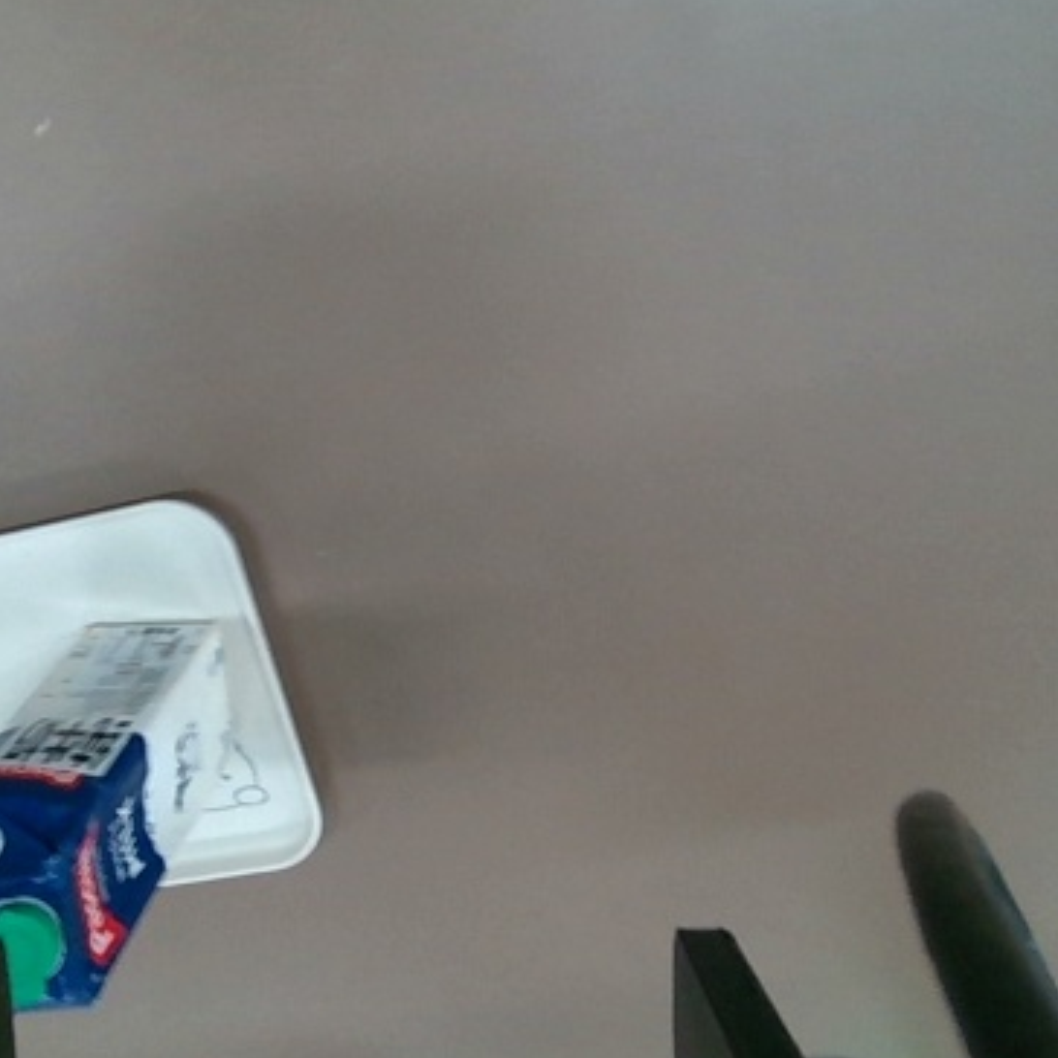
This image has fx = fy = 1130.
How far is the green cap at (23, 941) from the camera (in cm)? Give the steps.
Actual span ~ 3.5 cm
Edge pixels: (1, 904), (49, 984)
Span in pixels = sqrt((49 - 1)**2 + (984 - 904)**2) = 93 px
Distance from the camera = focal length * actual span / span in pixels = 1130 * 3.5 / 93 = 42.5 cm
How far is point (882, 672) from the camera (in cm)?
55.9
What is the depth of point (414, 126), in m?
0.48
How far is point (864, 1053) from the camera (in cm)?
65.3
